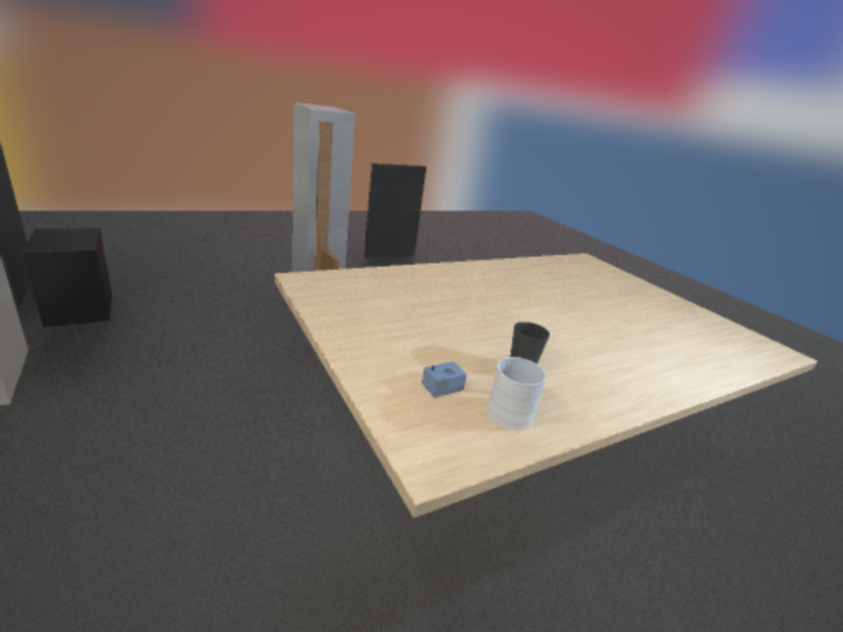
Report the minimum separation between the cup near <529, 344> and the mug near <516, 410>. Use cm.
5
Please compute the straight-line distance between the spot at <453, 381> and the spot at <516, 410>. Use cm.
14
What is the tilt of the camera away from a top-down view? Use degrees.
63
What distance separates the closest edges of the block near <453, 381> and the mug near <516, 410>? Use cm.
6
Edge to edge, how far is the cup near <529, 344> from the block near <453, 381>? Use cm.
14
